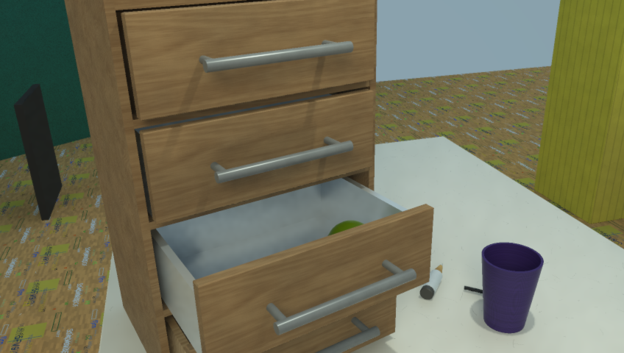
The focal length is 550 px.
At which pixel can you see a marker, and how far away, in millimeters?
(433, 284), 759 millimeters

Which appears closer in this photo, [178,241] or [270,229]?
[178,241]

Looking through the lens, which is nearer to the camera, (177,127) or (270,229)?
(177,127)

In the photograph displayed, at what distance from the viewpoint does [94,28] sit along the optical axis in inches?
19.62

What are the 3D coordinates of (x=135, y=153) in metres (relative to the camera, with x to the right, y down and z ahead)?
(-0.160, -0.021, 0.497)

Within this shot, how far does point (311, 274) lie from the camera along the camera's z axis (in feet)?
1.646

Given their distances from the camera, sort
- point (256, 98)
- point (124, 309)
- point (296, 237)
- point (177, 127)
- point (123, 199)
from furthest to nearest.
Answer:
point (124, 309), point (296, 237), point (123, 199), point (256, 98), point (177, 127)

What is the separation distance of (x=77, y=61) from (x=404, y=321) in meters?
0.508

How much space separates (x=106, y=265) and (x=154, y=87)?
6.863 feet

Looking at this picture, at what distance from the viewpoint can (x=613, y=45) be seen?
7.626ft

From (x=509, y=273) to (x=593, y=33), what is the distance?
218.0 centimetres

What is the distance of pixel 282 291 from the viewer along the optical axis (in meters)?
0.489

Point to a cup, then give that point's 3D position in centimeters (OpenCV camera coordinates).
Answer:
(508, 285), at (23.3, 13.0, 65.1)

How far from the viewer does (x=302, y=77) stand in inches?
21.73

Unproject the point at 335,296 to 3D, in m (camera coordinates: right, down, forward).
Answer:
(0.022, 0.116, 0.527)

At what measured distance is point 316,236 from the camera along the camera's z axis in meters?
0.696

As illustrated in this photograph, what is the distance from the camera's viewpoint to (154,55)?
46.8 centimetres

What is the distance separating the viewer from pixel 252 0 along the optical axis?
2.358 ft
